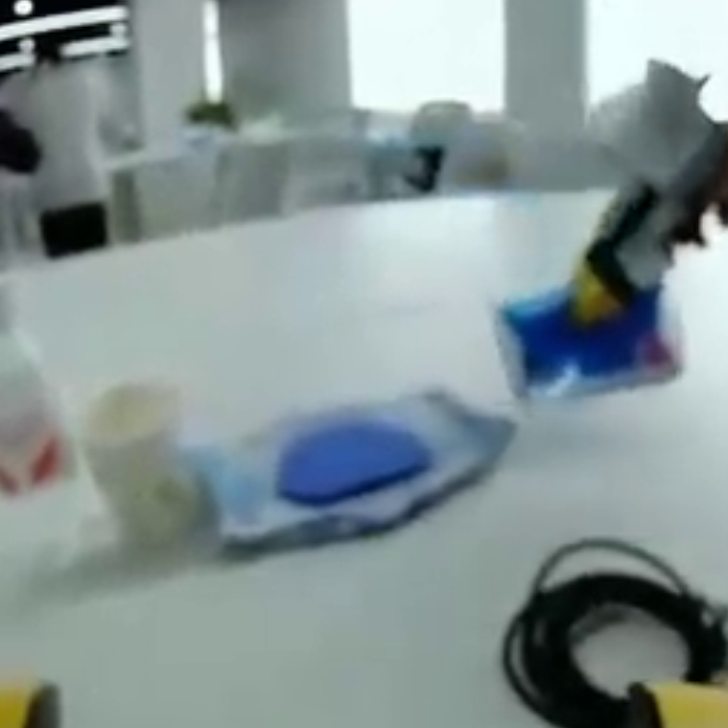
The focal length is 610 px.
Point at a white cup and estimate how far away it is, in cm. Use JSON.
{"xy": [142, 473], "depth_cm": 33.0}
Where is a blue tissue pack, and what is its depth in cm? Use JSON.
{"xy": [556, 358], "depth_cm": 41.5}
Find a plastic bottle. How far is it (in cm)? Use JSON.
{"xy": [12, 410], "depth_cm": 28.7}
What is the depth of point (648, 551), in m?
0.335
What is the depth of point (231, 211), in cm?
164.5
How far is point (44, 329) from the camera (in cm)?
70.9
